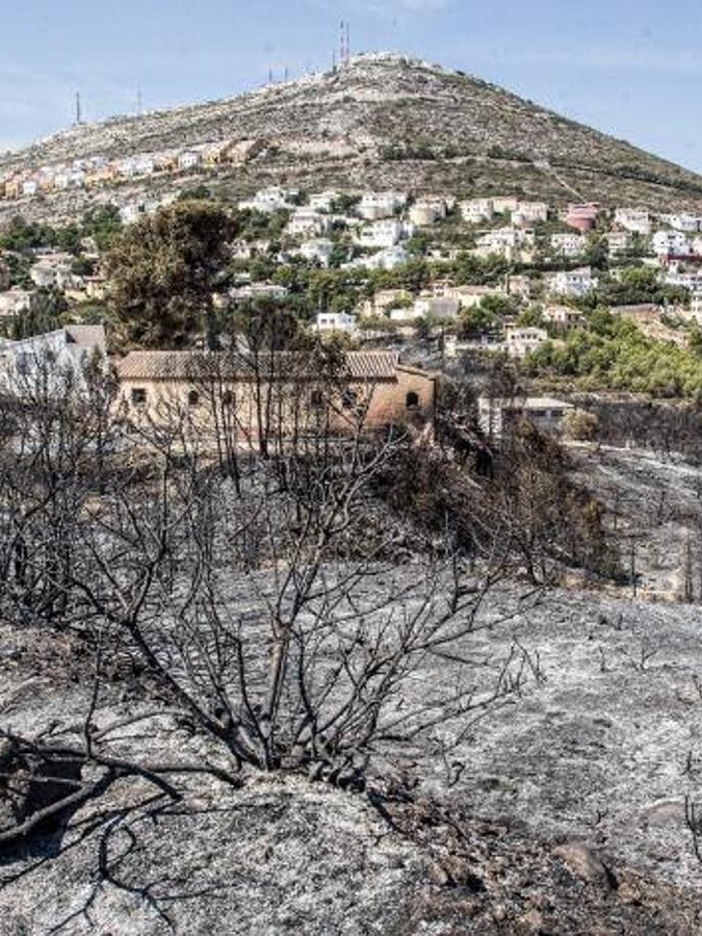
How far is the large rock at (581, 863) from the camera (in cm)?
588.3
